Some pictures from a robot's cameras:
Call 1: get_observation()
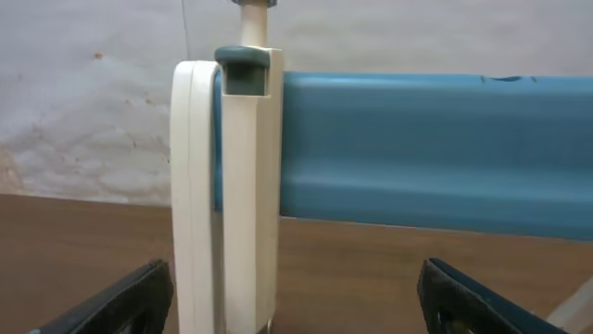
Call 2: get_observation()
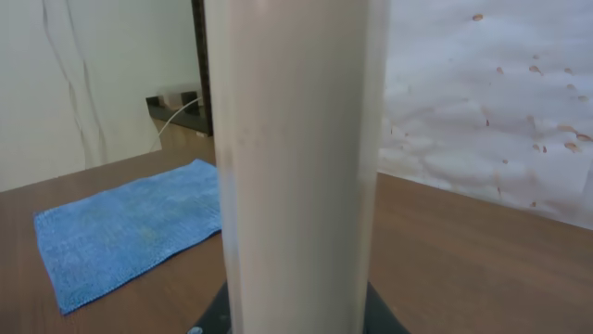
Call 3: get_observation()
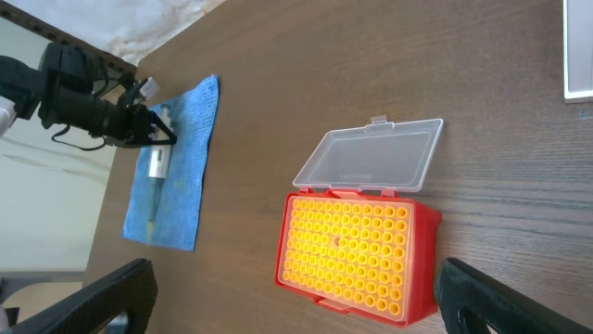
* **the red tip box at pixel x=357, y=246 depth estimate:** 9.1 in
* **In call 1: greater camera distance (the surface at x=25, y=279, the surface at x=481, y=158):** the surface at x=25, y=279
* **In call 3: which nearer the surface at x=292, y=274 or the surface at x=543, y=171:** the surface at x=543, y=171
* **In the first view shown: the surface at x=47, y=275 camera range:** 15.7 in
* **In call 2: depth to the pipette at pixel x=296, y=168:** 2.0 in
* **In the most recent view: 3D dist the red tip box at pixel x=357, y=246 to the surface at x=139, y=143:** 17.6 in
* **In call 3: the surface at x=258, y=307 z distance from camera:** 14.3 in
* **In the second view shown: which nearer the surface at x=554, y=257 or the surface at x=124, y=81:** the surface at x=554, y=257
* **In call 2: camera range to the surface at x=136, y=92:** 57.3 in
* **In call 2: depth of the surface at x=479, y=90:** 16.6 in
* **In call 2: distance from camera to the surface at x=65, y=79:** 50.2 in
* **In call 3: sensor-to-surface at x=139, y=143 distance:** 20.8 in
